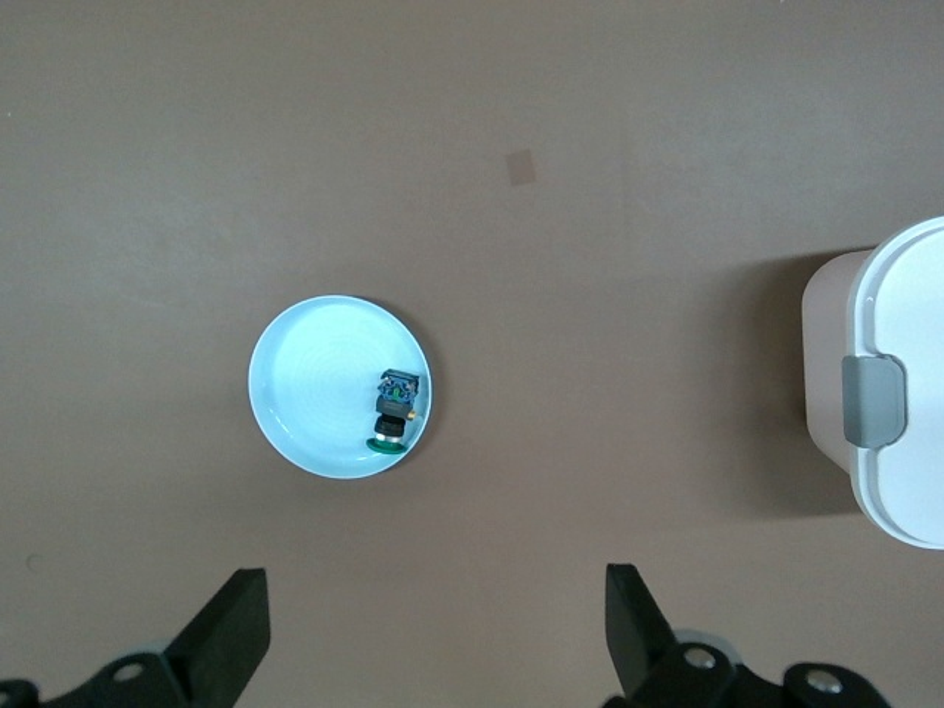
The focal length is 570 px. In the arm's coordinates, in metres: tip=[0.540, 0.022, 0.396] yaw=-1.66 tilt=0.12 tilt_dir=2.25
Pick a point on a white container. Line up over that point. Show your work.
White container: pixel (873, 303)
Where the gripper would land: (503, 352)
Gap right in the image ≈ 0.261 m
Gap up in the image ≈ 0.056 m
Image right, in the arm's axes = (cos(yaw), sin(yaw)) = (cos(-1.66), sin(-1.66)) = (-0.089, -0.996)
Image up, in the arm's axes = (-sin(yaw), cos(yaw)) = (0.996, -0.089)
Move = gap right × image right + gap up × image up = 0.261 × (-0.089, -0.996) + 0.056 × (0.996, -0.089) = (0.033, -0.265) m
New position = tip + move = (0.540, 0.022) + (0.033, -0.265) = (0.573, -0.243) m
Length of the move = √(0.033² + (-0.265)²) = 0.267 m
Lined up to begin with (within 0.02 m)? 0.267 ≥ 0.02, so no
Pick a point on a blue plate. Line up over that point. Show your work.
Blue plate: pixel (322, 354)
Where the gripper would land: (503, 352)
Gap right in the image ≈ -0.182 m
Gap up in the image ≈ -0.001 m
Image right, in the arm's axes = (cos(yaw), sin(yaw)) = (cos(-1.66), sin(-1.66)) = (-0.089, -0.996)
Image up, in the arm's axes = (-sin(yaw), cos(yaw)) = (0.996, -0.089)
Move = gap right × image right + gap up × image up = -0.182 × (-0.089, -0.996) + (-0.001) × (0.996, -0.089) = (0.015, 0.181) m
New position = tip + move = (0.540, 0.022) + (0.015, 0.181) = (0.555, 0.203) m
Length of the move = √(0.015² + 0.181²) = 0.182 m
Lined up to begin with (within 0.02 m)? 0.182 ≥ 0.02, so no
